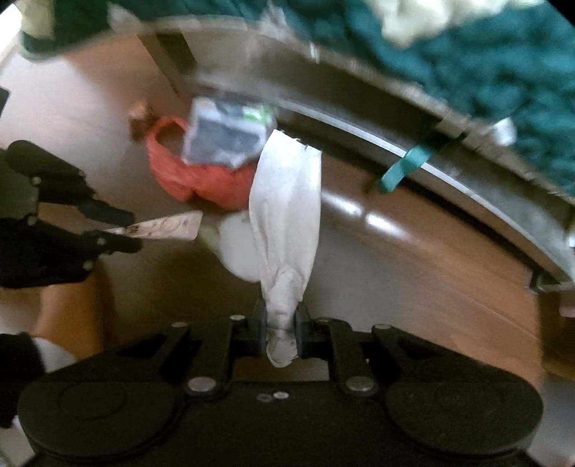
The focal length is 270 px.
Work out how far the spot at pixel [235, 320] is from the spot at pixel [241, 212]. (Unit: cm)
20.4 cm
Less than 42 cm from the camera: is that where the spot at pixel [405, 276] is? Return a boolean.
True
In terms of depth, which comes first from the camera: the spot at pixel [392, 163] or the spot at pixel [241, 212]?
The spot at pixel [392, 163]
